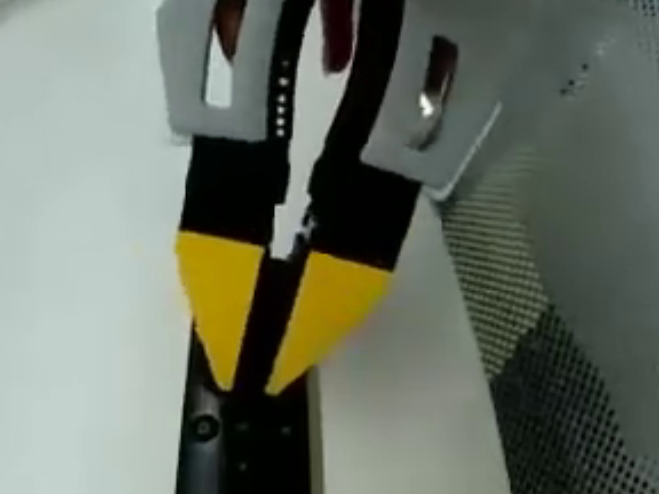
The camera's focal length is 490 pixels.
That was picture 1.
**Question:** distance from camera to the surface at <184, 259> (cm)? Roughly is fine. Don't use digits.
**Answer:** eleven centimetres

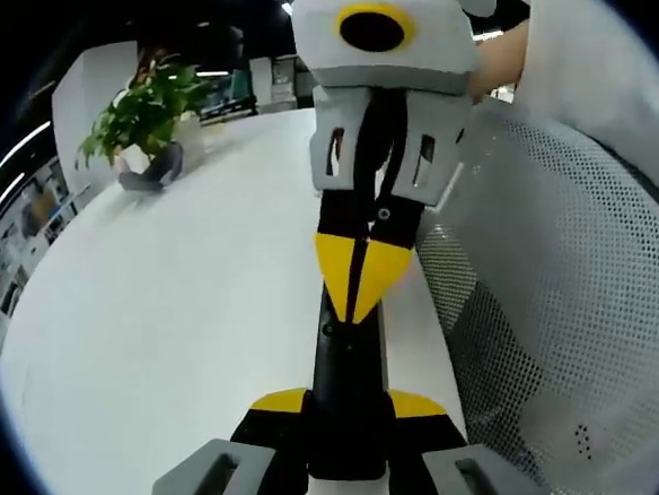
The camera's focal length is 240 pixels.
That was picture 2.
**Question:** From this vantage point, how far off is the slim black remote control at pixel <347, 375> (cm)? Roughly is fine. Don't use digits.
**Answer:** ten centimetres

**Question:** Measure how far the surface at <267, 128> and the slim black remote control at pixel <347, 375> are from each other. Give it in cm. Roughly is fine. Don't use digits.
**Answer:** eighty-eight centimetres

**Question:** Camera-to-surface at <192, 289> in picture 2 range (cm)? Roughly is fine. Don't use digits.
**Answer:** nineteen centimetres

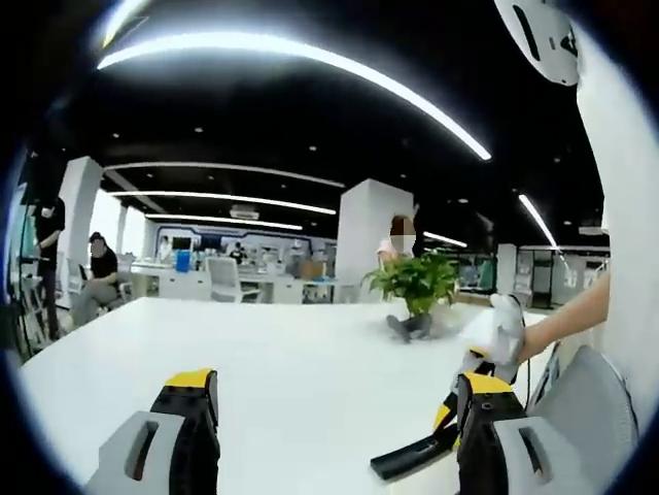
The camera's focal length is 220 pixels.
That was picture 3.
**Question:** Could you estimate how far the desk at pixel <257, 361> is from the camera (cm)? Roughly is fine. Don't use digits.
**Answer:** forty-five centimetres

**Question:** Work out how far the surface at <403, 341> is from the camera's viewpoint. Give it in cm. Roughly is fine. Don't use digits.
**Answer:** sixty-seven centimetres

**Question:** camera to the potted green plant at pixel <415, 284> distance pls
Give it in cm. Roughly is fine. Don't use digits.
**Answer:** seventy-four centimetres

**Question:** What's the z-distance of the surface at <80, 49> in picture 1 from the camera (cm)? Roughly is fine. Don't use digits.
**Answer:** thirty-four centimetres

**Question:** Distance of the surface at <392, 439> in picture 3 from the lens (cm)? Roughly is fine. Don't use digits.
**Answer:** twenty-three centimetres

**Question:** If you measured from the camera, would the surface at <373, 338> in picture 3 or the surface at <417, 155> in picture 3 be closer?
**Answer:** the surface at <373, 338> in picture 3

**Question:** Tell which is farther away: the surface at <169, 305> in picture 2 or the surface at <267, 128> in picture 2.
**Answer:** the surface at <267, 128> in picture 2

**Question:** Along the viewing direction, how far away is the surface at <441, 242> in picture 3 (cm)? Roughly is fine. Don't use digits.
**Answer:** four hundred nine centimetres

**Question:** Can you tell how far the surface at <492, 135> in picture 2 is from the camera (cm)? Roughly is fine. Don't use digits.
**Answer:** seventeen centimetres

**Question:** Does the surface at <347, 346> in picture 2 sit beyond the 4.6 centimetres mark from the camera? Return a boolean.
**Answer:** true

